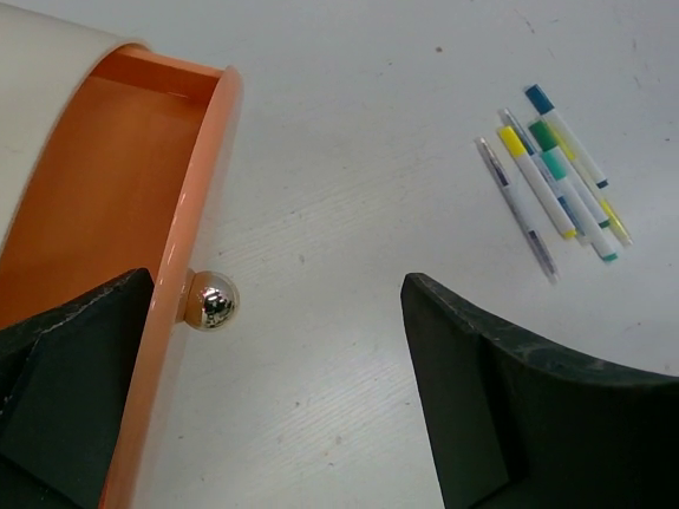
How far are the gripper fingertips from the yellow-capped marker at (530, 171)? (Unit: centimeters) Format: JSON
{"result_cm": 38.7}
